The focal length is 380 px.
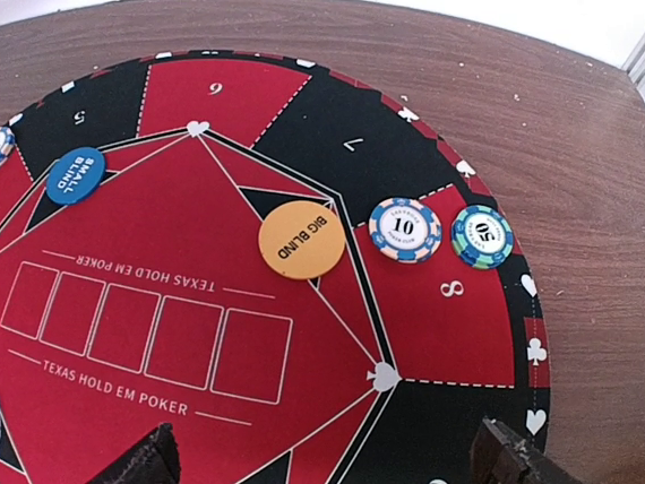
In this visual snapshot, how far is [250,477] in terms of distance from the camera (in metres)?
0.159

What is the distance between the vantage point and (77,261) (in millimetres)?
203

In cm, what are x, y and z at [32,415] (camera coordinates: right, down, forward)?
(-16.5, 9.8, 15.9)

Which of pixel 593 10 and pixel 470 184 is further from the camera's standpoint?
pixel 593 10

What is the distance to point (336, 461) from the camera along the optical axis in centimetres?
16.6

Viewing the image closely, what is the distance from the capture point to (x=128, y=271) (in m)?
0.203

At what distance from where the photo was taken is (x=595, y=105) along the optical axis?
0.315 metres

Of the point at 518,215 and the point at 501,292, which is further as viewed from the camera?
the point at 518,215

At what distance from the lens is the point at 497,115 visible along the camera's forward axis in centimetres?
28.6

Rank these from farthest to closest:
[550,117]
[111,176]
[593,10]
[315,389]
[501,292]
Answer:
[593,10] → [550,117] → [111,176] → [501,292] → [315,389]

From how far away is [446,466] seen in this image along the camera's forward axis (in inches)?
6.52

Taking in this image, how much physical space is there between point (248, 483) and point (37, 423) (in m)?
0.125

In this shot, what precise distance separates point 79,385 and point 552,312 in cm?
28.3

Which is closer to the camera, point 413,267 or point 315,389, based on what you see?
point 315,389

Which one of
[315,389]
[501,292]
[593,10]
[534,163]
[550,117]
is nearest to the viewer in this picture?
[315,389]

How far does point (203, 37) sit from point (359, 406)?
1.077 feet

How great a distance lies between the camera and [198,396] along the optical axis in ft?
0.578

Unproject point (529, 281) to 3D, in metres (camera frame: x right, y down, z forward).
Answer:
(0.129, 0.024, 0.216)

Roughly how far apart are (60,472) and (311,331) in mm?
164

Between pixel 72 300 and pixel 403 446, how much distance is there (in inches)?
7.91

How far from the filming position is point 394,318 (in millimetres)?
201

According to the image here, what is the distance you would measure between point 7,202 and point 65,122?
8.1 cm

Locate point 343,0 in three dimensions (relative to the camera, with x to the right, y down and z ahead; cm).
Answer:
(2.2, -25.9, 35.6)
